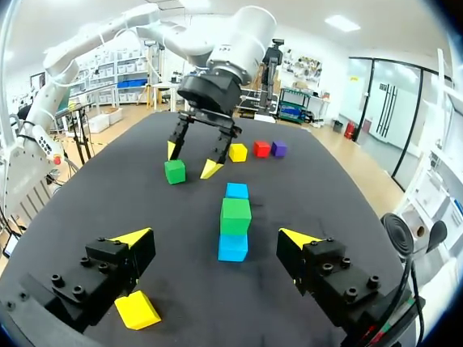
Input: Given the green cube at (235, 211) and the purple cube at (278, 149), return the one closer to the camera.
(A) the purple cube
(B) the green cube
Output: B
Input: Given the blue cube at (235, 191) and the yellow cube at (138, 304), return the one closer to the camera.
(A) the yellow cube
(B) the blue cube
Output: A
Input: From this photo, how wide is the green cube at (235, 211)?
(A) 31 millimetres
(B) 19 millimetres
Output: A
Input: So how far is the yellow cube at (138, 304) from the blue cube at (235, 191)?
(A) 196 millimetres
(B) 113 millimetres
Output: A
